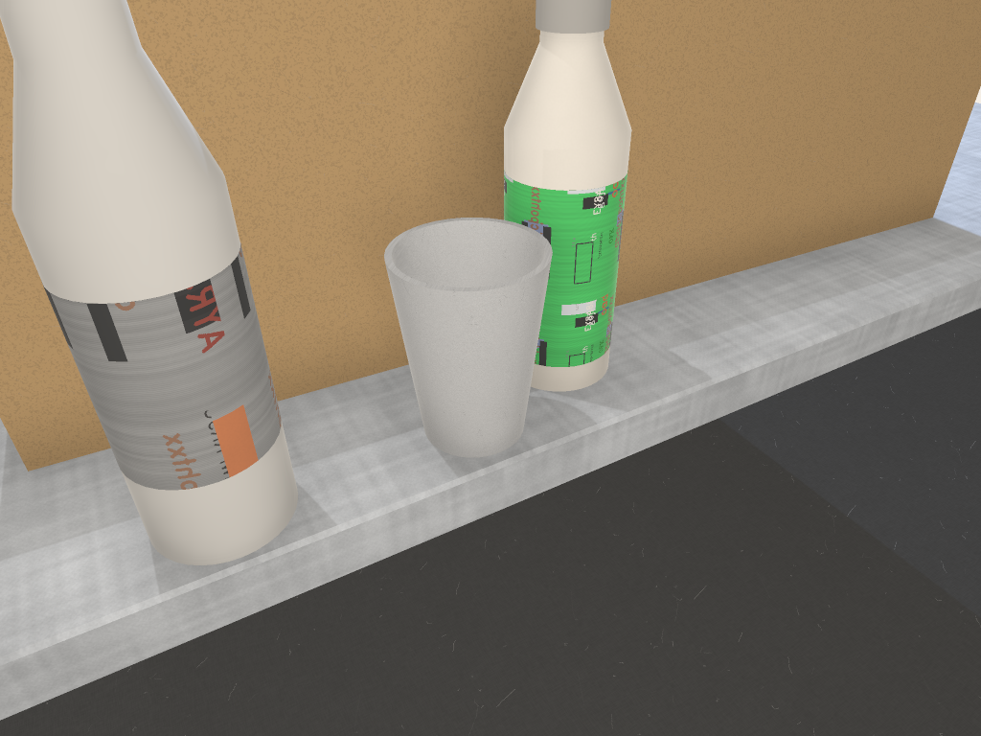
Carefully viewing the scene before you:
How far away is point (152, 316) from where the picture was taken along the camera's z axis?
21.3 cm

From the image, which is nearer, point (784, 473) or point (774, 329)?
point (774, 329)

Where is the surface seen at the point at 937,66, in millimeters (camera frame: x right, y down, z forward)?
(282, -190, 450)

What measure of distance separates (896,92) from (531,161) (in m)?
0.29

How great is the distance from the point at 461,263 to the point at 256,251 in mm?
90

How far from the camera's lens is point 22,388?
298mm

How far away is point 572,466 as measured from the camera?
1.127 feet

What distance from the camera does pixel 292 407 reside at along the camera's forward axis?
0.35 metres

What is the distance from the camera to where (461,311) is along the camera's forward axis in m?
0.27

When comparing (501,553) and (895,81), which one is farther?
(501,553)

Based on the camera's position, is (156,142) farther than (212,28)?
No

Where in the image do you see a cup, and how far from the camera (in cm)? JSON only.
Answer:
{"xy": [470, 327], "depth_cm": 27.2}

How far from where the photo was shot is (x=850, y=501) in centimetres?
137.5

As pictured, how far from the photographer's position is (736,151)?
0.41m

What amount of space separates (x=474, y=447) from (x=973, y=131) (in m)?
0.67

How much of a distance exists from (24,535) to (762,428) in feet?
4.89

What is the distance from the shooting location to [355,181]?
12.49 inches

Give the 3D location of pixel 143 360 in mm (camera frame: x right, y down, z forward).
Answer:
(-107, -2, 219)
